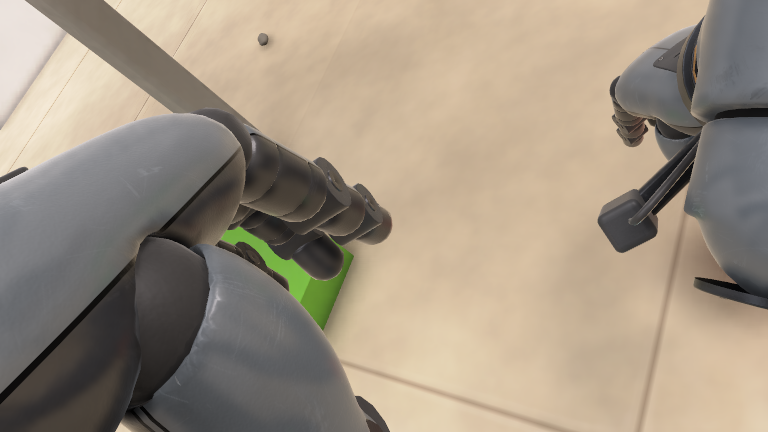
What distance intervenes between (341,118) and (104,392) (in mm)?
869

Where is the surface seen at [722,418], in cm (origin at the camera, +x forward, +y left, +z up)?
(44.9, -25.6, -15.3)

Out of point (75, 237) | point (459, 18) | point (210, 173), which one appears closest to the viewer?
point (75, 237)

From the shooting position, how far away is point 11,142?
6.050ft

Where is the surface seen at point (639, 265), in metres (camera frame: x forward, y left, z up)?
(0.543, -0.233, -0.045)

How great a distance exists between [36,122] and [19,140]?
0.255ft

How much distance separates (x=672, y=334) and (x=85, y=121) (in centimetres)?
151.7

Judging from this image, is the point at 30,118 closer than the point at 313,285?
No

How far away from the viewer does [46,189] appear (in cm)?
7.9

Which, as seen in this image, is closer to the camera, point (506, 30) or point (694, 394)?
point (694, 394)

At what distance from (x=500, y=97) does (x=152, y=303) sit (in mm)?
710

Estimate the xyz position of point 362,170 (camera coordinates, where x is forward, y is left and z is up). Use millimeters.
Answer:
(829, 30, 63)

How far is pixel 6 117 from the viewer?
199.5 cm

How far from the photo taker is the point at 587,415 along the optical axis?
50.4cm

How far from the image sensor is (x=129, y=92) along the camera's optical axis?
4.872 ft

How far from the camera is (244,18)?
1312 millimetres

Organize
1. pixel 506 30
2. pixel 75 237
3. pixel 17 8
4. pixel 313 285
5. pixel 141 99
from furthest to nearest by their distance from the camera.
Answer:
pixel 17 8, pixel 141 99, pixel 506 30, pixel 313 285, pixel 75 237

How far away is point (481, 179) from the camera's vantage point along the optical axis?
2.295ft

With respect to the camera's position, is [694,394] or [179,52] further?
[179,52]

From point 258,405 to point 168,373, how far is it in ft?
0.04

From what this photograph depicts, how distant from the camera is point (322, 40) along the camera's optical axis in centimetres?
107.1

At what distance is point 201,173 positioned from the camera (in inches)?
4.16

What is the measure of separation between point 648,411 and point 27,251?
0.51 metres
